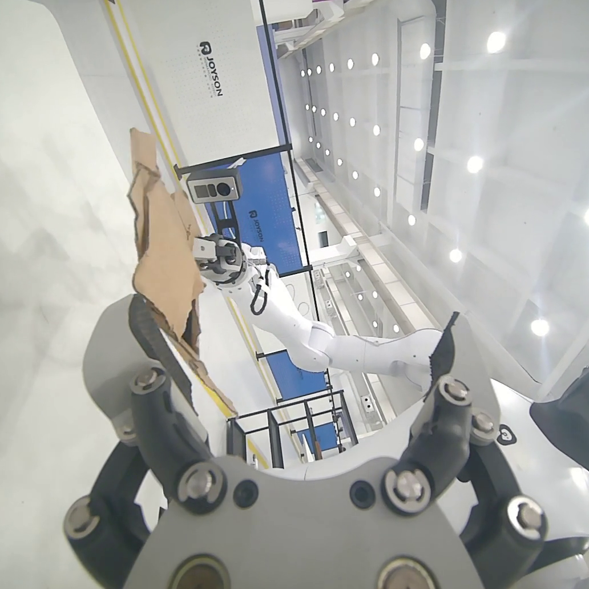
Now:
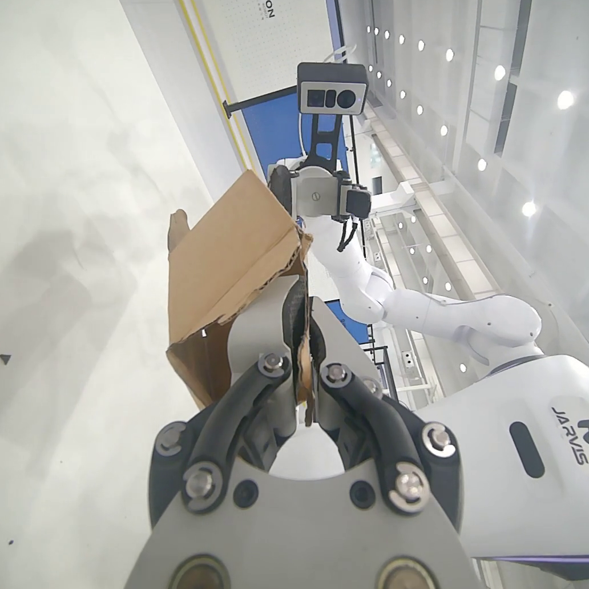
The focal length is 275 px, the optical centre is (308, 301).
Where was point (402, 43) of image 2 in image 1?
[336, 119]
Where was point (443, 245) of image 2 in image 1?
[387, 291]
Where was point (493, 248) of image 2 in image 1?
[430, 290]
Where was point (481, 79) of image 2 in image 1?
[404, 149]
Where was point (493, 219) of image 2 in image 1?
[427, 265]
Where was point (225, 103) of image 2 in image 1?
[175, 166]
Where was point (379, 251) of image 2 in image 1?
[330, 299]
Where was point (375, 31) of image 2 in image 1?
[313, 108]
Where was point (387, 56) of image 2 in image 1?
[324, 130]
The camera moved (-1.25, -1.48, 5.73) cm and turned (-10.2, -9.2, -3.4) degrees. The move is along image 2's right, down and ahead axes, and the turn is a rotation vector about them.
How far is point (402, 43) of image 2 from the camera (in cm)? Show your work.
Match in image 1: (336, 119)
Lens distortion: too large to triangulate
Depth ≈ 581.4 cm
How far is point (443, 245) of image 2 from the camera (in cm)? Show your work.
Match in image 1: (387, 291)
Lens distortion: small
Without the rotation = (387, 291) rotated by (10.2, 9.2, 3.4) degrees = (442, 245)
Parallax in x = 442 - 443 = -1 px, too small to triangulate
Depth ≈ 564.5 cm
